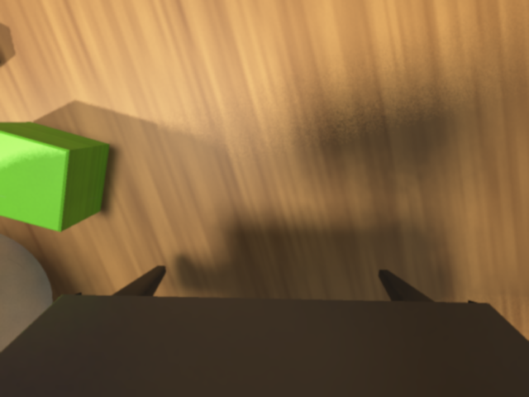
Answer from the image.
Whether the block at x=50, y=175 is to the gripper's right.
Answer: No.
On which side, left or right, of the fingers is the surface at x=374, y=207?
Answer: Right.
Forward gap along the gripper's axis between gripper tips and the surface at x=374, y=207? Report lengths in inches.
Answer: Around 0.6 in.
Measure how far the surface at x=254, y=229 is from the gripper's fingertips. Report lengths in inches.
Answer: Around 0.8 in.
What is the lateral distance, with direction, from the gripper tips to the surface at x=303, y=184? Report lengths in inches.
Answer: 0.5 in right.
